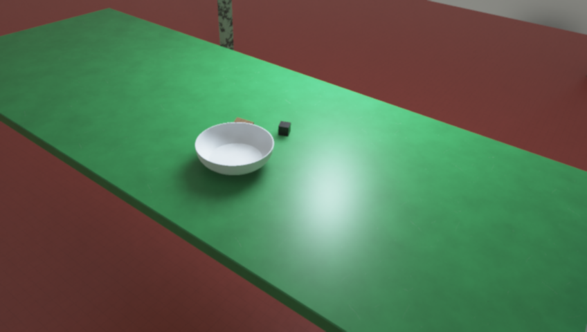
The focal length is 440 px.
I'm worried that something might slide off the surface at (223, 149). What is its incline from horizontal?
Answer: 1°
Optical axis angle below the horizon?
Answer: 37°
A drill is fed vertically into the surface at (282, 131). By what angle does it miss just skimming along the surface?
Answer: 0°
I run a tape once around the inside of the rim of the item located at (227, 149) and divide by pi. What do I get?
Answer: 16 cm
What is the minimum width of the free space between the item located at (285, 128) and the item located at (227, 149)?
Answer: 6 cm
